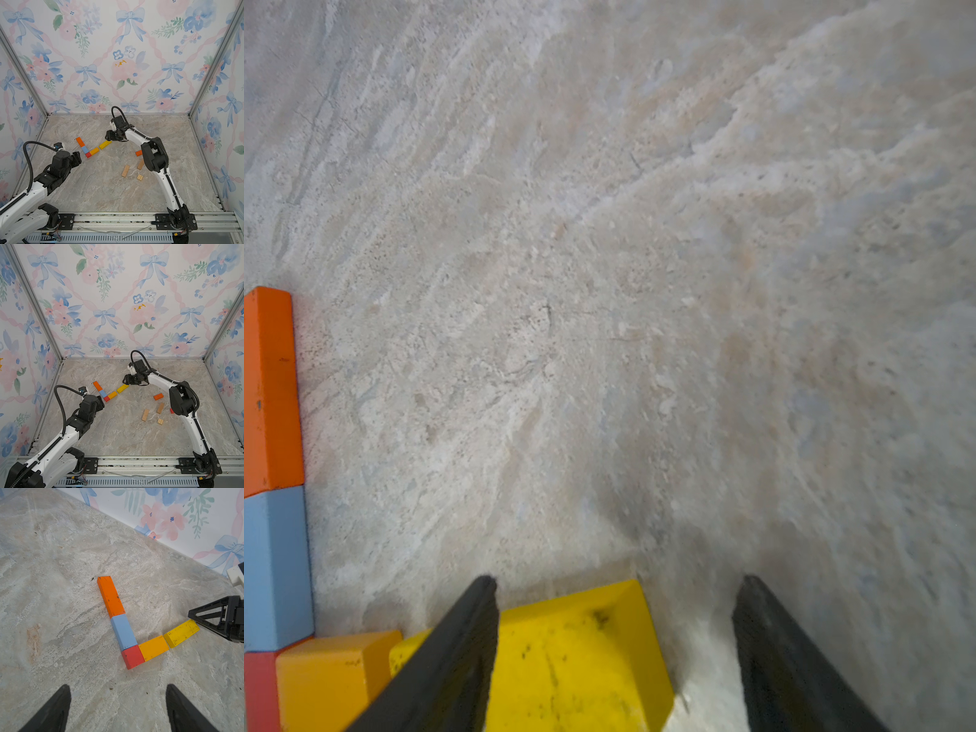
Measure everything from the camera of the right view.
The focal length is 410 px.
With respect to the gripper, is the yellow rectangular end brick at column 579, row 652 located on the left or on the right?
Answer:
left
